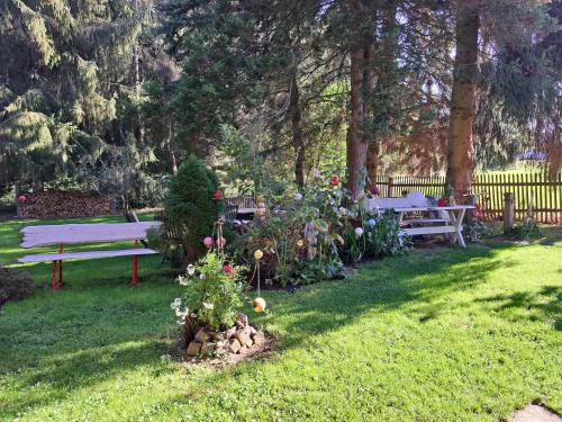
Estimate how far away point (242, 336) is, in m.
3.379
